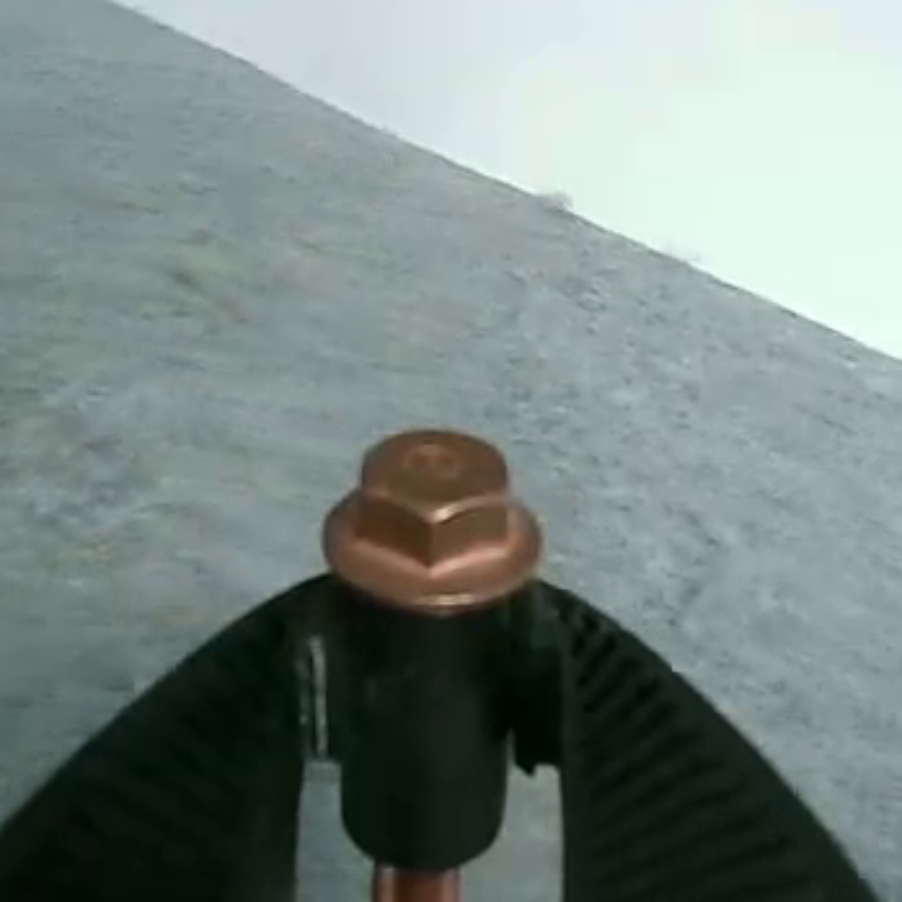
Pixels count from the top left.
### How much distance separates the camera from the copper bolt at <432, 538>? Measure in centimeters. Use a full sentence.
The copper bolt at <432, 538> appears at a camera distance of 11.3cm.

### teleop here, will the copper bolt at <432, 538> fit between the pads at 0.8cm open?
No.

